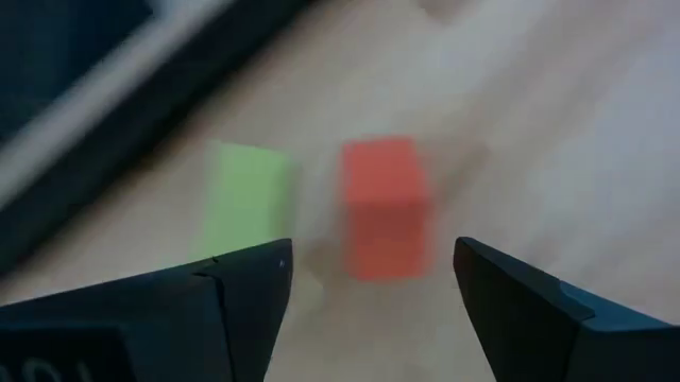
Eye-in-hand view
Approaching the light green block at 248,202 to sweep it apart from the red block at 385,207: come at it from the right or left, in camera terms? Right.
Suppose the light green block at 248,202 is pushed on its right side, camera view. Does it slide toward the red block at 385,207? No.
